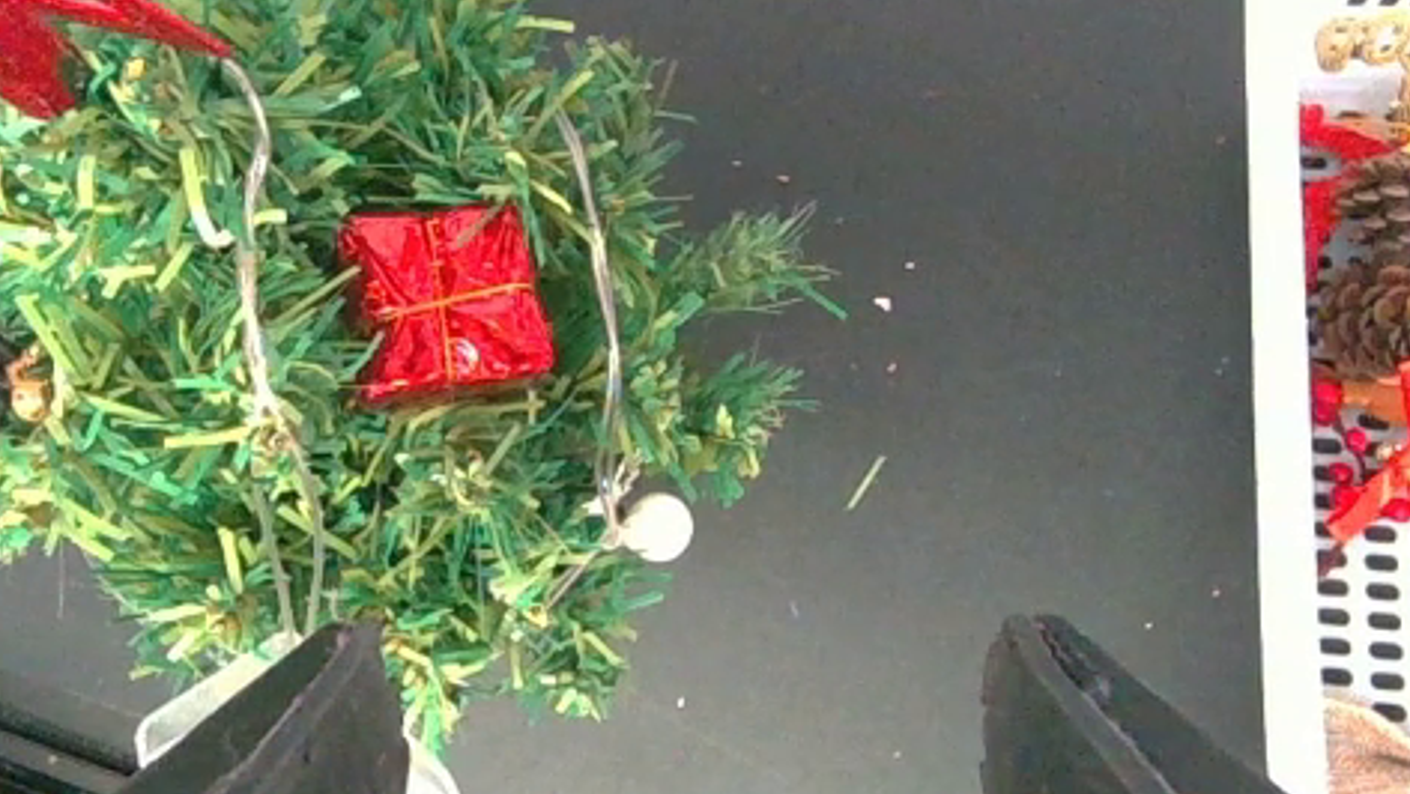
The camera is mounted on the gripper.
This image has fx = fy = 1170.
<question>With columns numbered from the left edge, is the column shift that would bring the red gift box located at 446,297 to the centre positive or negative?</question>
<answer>positive</answer>
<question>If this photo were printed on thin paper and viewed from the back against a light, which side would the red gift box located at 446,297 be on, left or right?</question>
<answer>right</answer>
